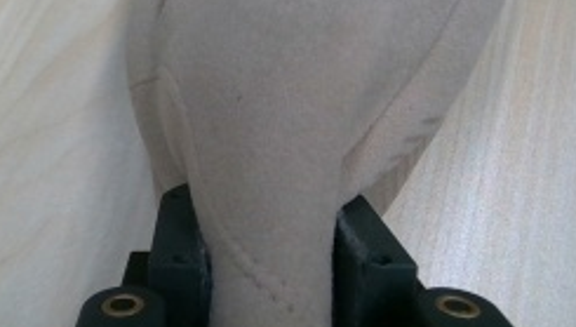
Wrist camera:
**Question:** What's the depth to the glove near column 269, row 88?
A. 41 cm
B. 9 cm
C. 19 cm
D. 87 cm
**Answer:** B.

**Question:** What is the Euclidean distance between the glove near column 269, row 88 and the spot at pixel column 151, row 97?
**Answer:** 4 cm

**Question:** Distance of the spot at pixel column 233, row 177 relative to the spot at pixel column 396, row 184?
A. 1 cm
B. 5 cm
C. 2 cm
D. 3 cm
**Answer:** B.

